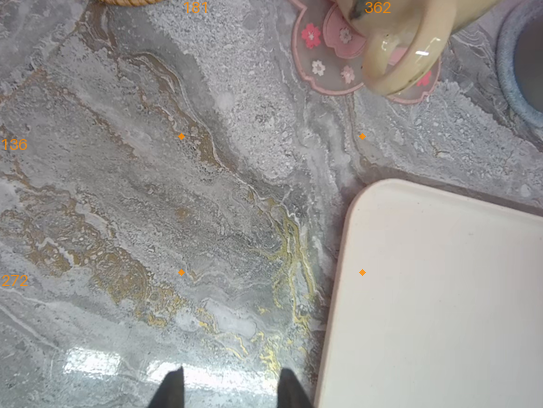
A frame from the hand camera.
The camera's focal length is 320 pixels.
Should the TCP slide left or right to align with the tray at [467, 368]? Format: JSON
{"result": "right"}

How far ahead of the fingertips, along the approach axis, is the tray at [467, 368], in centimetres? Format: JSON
{"result_cm": 10.3}

